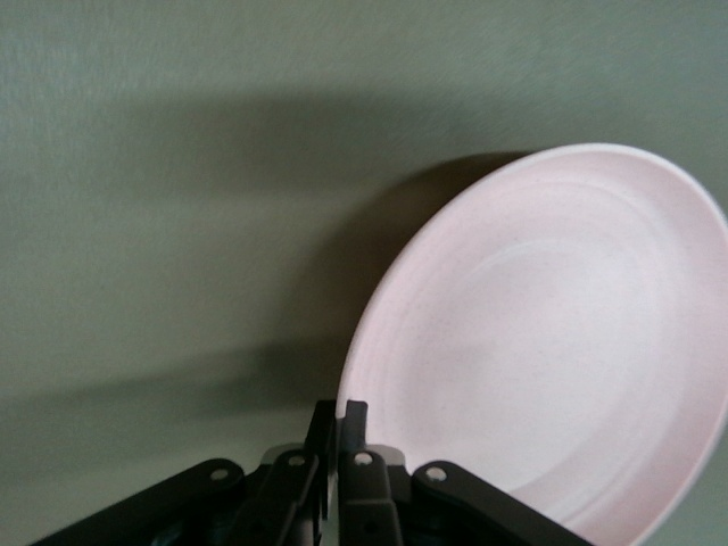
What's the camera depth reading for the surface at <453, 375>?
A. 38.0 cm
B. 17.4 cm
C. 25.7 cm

B.

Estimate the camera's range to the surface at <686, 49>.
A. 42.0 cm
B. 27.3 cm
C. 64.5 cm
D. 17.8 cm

D.

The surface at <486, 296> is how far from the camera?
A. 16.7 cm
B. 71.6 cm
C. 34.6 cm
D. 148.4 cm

A.

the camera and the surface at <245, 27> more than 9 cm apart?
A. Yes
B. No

A.

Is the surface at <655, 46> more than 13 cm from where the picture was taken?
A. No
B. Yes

B.

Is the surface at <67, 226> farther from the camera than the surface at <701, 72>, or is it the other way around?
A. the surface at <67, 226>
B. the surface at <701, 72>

B.

